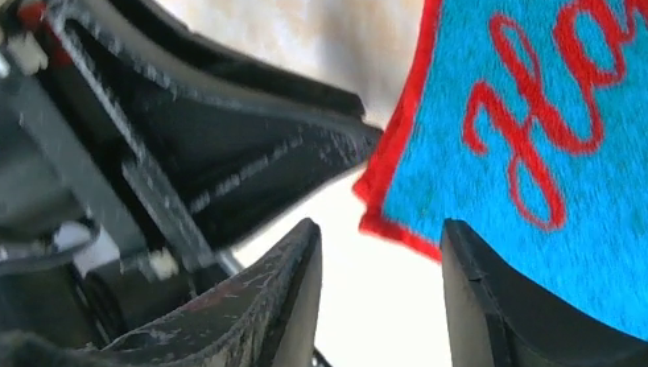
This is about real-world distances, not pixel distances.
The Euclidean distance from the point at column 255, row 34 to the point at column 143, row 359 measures 10.2 inches.
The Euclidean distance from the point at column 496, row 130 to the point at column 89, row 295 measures 12.1 inches.
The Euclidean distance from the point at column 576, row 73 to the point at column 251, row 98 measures 4.2 inches.
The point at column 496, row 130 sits 7.6 inches from the camera.
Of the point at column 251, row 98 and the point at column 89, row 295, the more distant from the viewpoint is the point at column 89, row 295.
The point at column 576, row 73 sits 6.4 inches from the camera.
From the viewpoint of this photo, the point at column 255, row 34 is 12.0 inches away.
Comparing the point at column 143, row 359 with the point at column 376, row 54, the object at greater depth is the point at column 376, row 54.
